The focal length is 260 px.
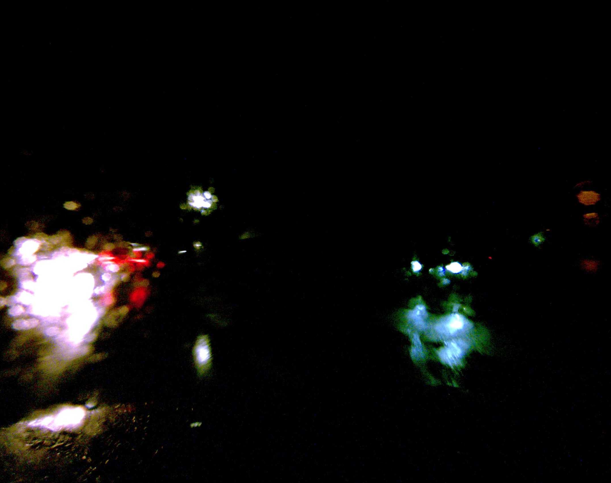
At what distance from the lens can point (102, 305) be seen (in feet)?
27.8

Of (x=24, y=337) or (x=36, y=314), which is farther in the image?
(x=36, y=314)

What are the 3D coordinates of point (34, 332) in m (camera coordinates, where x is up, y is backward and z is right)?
(-1.95, -5.82, -5.72)

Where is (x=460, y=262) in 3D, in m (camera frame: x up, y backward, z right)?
(-0.82, -9.87, 6.20)

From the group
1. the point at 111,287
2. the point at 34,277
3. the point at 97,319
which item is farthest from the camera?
the point at 34,277

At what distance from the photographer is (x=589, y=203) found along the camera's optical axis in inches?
1306

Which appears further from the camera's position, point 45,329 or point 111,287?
point 111,287

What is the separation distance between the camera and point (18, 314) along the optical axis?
292 inches

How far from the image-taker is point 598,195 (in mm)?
32439

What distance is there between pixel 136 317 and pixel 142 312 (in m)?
0.47

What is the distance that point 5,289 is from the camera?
12698 millimetres

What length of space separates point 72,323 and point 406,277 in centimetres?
1398

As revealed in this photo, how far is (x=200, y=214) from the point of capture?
53692 millimetres

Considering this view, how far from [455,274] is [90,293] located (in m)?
14.4

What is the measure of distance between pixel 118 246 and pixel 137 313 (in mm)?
35856

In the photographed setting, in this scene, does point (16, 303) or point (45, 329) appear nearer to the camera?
point (45, 329)

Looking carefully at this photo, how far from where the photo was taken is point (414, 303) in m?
7.96

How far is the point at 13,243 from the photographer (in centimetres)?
4579

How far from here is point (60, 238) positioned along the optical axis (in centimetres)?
6703

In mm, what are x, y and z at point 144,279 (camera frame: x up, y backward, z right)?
(-2337, -16274, -9629)

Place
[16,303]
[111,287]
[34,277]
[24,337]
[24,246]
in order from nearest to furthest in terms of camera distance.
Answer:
1. [24,337]
2. [16,303]
3. [111,287]
4. [34,277]
5. [24,246]

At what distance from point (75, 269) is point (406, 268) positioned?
2305cm

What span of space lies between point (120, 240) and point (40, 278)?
2141cm
